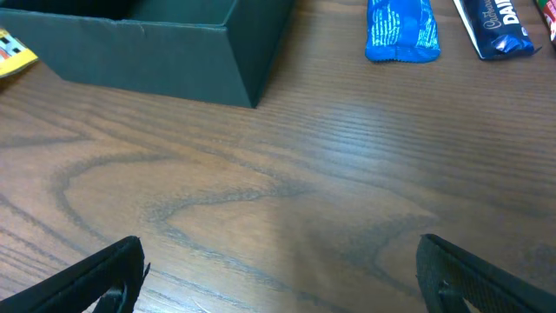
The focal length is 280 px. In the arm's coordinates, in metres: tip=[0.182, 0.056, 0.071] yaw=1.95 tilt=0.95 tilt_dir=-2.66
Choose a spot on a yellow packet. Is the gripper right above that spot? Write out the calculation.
Yellow packet: pixel (18, 56)
Spot straight below the gripper: (295, 283)
Gap right in the image ≈ -0.286 m
Gap up in the image ≈ 0.216 m
Image right, in the arm's axes = (cos(yaw), sin(yaw)) = (cos(1.95), sin(1.95)) = (-0.370, 0.929)
Image up, in the arm's axes = (-sin(yaw), cos(yaw)) = (-0.929, -0.370)
Move = gap right × image right + gap up × image up = -0.286 × (-0.370, 0.929) + 0.216 × (-0.929, -0.370) = (-0.095, -0.346) m
Target = tip + move = (0.182, 0.056) + (-0.095, -0.346) = (0.087, -0.290) m
Length of the move = √((-0.095)² + (-0.346)²) = 0.359 m
Lined up (within 0.02 m)? 0.359 ≥ 0.02, so no
